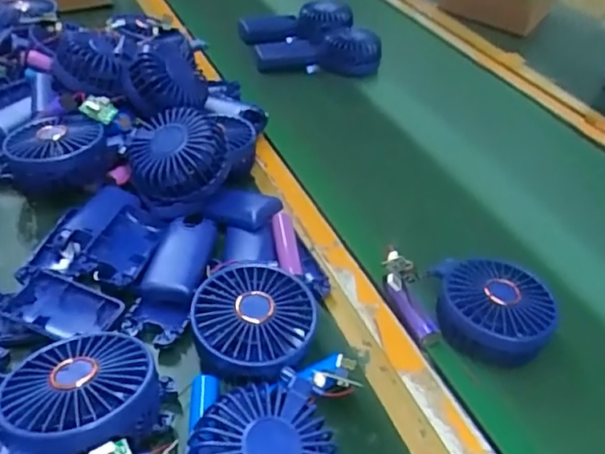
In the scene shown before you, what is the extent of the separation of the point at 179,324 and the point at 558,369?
1.008 feet

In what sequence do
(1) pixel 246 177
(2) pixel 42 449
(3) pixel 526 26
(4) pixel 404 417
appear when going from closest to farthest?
(2) pixel 42 449, (4) pixel 404 417, (1) pixel 246 177, (3) pixel 526 26

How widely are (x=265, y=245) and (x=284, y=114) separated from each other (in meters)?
0.470

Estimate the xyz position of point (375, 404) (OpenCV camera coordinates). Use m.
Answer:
(0.050, 0.122, 0.403)

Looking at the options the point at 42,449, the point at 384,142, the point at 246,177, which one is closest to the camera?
the point at 42,449

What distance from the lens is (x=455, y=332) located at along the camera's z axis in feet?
1.487

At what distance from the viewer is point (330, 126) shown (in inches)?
38.11

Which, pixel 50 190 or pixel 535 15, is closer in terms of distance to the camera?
pixel 50 190

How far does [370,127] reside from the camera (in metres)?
0.969

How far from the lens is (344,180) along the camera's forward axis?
1.083 meters

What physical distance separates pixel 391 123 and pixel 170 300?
611mm

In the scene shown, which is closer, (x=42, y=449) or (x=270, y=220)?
(x=42, y=449)

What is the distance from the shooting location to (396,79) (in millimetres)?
895

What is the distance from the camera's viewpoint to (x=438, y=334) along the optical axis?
1.497 ft

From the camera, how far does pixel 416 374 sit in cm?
43.4

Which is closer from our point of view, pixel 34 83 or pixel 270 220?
pixel 270 220

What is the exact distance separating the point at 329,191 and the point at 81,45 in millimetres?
580

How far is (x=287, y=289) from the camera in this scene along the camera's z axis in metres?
0.428

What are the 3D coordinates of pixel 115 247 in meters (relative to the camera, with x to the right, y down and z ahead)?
(-0.154, 0.017, 0.485)

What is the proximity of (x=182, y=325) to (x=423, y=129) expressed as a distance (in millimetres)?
647

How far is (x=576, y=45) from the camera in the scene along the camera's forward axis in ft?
3.478

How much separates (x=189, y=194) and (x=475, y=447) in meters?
0.306

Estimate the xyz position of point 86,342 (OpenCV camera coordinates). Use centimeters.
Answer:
(-14.0, 7.5, 38.0)
